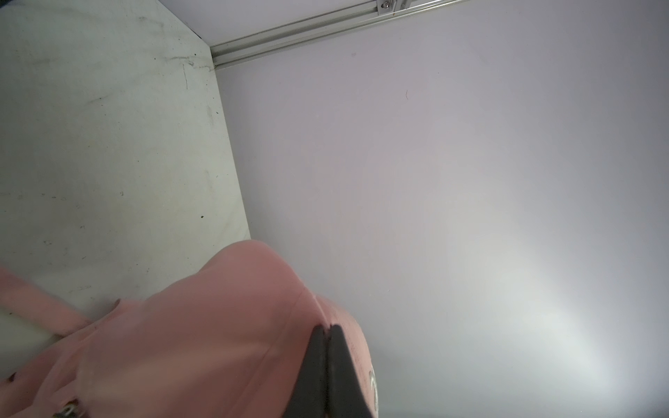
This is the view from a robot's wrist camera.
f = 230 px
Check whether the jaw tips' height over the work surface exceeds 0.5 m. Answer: no
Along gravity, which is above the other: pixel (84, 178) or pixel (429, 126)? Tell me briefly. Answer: Of pixel (84, 178) and pixel (429, 126), pixel (429, 126) is higher.
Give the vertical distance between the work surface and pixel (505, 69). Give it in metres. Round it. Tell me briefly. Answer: Measured up from the work surface, pixel (505, 69) is at 0.58 m.
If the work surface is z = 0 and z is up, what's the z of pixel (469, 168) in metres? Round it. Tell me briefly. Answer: Relative to the work surface, the height of pixel (469, 168) is 0.49 m.
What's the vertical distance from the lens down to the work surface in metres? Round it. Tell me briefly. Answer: The camera is 0.23 m above the work surface.
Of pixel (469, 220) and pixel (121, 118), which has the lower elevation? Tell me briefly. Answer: Of pixel (469, 220) and pixel (121, 118), pixel (121, 118) is lower.
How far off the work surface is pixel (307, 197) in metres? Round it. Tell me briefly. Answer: Pixel (307, 197) is 0.12 m above the work surface.
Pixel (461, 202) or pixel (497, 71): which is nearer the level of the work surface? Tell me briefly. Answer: The one that's lower is pixel (461, 202).
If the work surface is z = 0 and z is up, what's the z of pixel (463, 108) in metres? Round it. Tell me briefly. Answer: Pixel (463, 108) is 0.50 m above the work surface.
